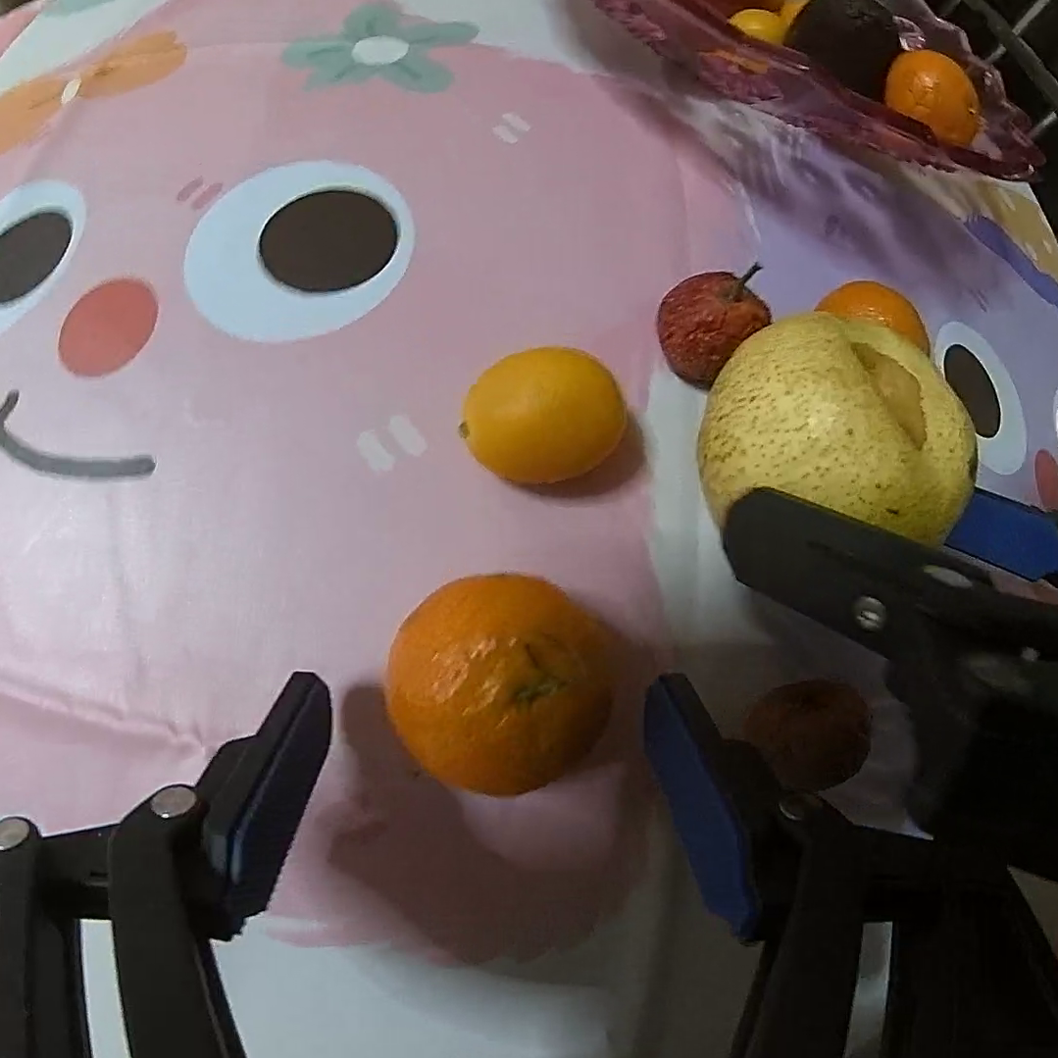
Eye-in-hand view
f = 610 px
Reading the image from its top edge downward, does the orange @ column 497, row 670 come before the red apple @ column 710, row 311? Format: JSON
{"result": "no"}

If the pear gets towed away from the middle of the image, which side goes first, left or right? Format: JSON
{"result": "right"}

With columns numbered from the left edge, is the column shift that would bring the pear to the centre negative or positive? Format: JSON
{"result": "negative"}

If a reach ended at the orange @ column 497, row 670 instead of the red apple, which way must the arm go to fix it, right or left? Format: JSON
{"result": "right"}

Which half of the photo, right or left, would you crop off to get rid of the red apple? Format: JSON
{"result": "right"}

